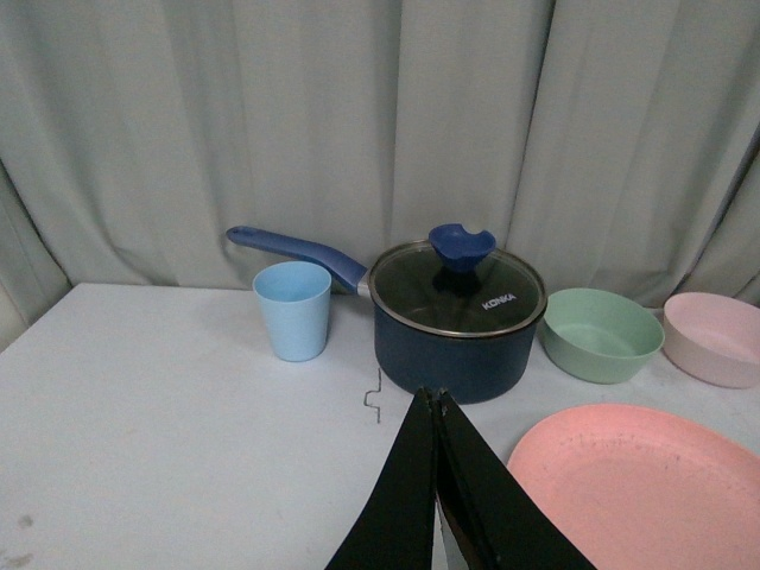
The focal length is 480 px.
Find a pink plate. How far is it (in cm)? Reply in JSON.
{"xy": [650, 492], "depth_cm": 36.2}
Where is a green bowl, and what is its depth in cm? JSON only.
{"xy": [597, 335], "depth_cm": 53.4}
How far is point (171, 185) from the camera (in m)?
0.497
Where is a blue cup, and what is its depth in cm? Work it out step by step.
Pixel: (291, 290)
Opposite edges: (292, 261), (292, 361)
Span in the image = 361 - 261 = 100 px
Actual span ≈ 10.3 cm
Distance from the camera = focal length * actual span / span in the image = 480 * 10.3 / 100 = 49.4 cm
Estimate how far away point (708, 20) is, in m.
0.395
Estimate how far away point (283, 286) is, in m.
0.496
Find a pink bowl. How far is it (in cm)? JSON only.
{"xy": [710, 329], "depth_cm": 53.8}
